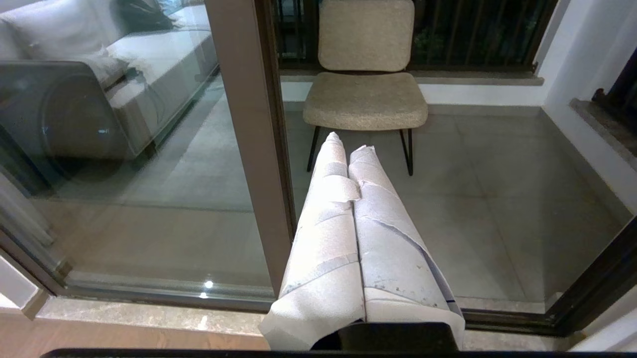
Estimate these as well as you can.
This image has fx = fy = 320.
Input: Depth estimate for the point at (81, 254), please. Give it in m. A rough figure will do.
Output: 1.1
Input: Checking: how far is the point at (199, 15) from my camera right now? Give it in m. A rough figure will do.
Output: 0.5
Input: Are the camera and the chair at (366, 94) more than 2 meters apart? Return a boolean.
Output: False
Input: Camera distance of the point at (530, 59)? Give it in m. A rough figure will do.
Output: 2.0
